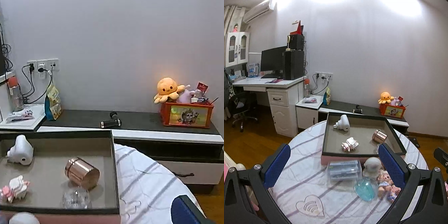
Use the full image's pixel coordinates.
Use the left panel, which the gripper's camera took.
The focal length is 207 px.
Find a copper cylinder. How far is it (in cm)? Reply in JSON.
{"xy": [82, 172], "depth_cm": 36.2}
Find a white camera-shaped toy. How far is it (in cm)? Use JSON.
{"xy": [21, 151], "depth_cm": 43.7}
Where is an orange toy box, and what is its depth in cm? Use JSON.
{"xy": [186, 113], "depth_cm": 116.3}
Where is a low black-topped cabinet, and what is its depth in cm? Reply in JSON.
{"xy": [137, 123], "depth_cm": 128.4}
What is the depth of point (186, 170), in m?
1.152
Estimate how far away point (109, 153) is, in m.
0.469
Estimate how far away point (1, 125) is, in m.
1.314
